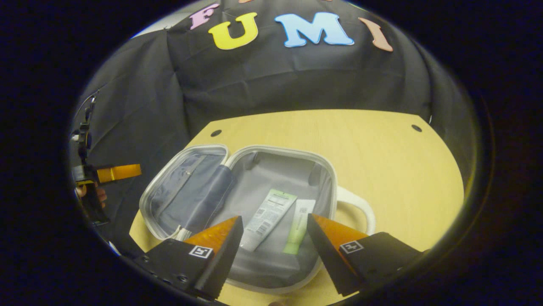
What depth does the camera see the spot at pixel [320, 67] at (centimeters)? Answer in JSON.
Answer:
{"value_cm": 49.6}
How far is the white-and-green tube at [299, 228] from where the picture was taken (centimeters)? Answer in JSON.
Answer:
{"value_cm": 19.5}
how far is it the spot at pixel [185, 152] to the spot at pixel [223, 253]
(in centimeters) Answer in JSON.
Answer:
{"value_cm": 38.9}
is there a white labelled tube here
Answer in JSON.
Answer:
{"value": true}
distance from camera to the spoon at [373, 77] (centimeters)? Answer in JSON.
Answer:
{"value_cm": null}
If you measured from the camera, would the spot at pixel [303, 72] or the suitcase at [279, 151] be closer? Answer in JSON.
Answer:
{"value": "suitcase at [279, 151]"}
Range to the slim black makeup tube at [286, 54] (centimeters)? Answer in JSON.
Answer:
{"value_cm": null}
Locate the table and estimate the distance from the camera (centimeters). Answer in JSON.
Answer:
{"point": [382, 161], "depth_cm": 27.1}
